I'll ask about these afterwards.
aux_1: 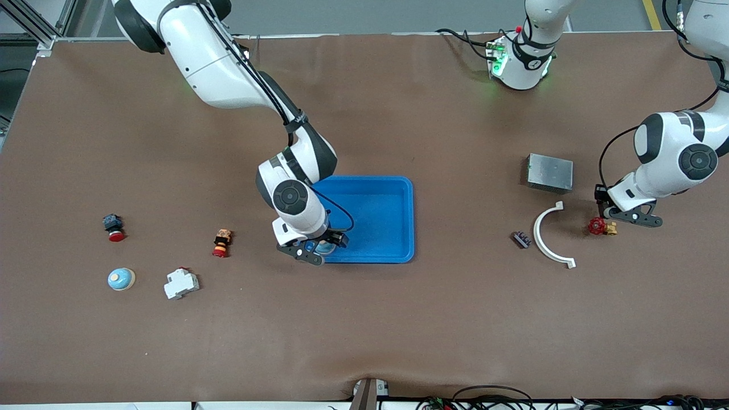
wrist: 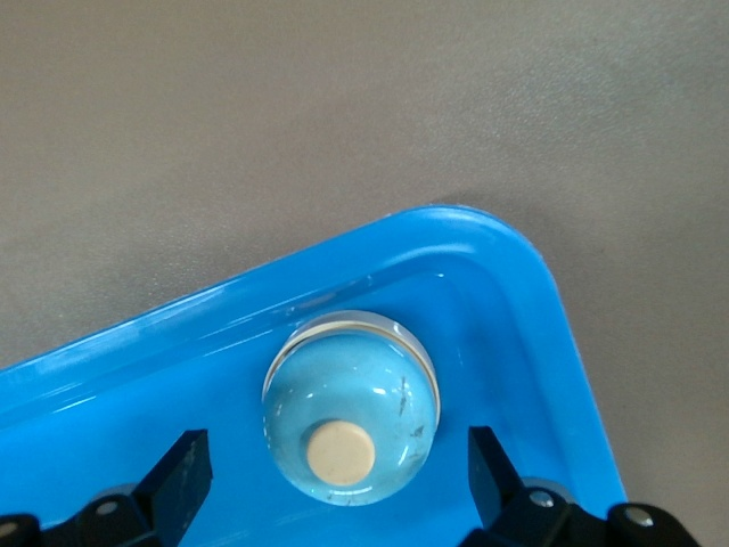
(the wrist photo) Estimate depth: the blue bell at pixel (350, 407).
By my estimate, the blue bell at pixel (350, 407) is 0.129 metres from the camera.

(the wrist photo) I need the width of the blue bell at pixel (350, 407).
In reality, the blue bell at pixel (350, 407) is 0.057 metres wide.

